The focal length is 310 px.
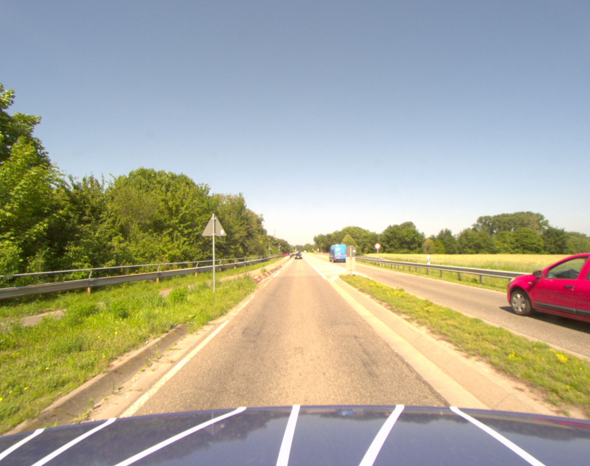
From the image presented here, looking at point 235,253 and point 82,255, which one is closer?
point 82,255

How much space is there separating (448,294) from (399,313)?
6.87 meters

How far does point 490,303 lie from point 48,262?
16461 mm

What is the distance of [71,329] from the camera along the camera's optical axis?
6.59 metres

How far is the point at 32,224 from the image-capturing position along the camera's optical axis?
1249 cm

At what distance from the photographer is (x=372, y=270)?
101ft

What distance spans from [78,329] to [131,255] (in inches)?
425

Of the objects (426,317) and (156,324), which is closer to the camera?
(156,324)

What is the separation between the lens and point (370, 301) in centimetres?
991

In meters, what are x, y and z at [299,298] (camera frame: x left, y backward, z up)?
(-0.20, -12.33, -2.66)

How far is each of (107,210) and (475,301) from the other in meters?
18.6

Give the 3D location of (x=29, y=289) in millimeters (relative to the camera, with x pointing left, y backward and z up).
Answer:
(9163, -10570, -1962)

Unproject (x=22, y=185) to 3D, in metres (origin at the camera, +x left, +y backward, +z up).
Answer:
(9.08, -10.41, 1.54)

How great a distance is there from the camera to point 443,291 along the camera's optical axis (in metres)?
14.1

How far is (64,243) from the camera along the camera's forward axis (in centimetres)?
1496

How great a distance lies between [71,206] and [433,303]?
21211mm

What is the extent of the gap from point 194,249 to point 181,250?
3.76 feet

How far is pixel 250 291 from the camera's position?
12.2 metres

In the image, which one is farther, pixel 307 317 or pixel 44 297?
pixel 44 297

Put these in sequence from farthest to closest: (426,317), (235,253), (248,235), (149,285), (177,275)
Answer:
(248,235), (235,253), (177,275), (149,285), (426,317)

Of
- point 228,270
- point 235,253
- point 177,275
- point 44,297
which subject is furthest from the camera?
point 235,253

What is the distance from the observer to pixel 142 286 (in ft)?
48.6

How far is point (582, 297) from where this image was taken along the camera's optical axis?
217 inches
